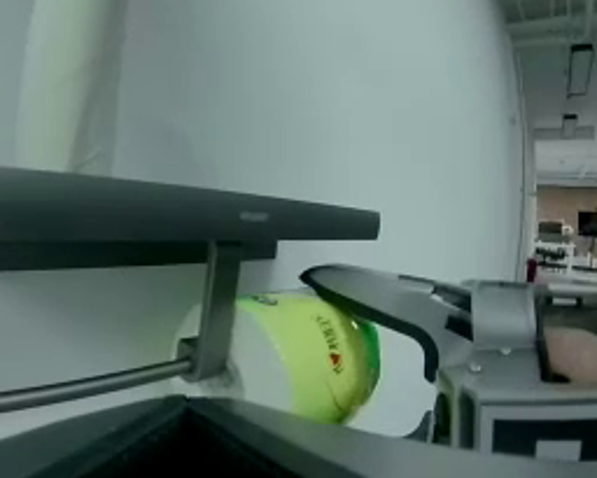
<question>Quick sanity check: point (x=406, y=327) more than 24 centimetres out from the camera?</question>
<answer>nope</answer>
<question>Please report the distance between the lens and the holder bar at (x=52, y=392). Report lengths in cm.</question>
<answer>10.2 centimetres</answer>
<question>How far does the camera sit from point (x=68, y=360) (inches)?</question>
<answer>6.6 inches</answer>
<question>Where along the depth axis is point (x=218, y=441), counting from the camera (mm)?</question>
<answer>85 millimetres</answer>
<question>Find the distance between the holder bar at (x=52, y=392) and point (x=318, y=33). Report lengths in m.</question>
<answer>0.367 metres</answer>
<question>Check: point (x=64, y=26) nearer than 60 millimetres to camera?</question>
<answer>nope</answer>
